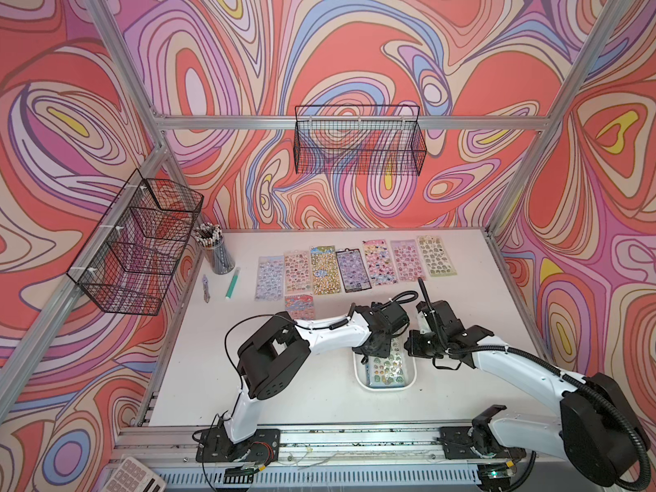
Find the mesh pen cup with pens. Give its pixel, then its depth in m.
(208, 235), 0.994 m
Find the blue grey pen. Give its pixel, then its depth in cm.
(205, 281), 105.7 cm
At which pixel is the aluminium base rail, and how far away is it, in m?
(559, 457), 0.500 m
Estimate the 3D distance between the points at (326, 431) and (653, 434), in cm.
71.7
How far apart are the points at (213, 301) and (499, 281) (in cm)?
100.4
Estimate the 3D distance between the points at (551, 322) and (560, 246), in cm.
24.1
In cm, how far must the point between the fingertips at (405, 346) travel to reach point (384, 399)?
15.5
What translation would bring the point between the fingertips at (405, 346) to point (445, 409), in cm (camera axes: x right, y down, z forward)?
8.9, 14.8, -7.0
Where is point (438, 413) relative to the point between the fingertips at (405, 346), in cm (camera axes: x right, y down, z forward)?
7.2, 16.0, -7.0
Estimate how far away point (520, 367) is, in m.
0.517
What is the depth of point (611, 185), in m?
0.722
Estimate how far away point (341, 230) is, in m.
1.261
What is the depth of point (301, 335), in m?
0.512
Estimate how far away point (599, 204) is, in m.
0.755
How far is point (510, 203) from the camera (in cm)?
114.4
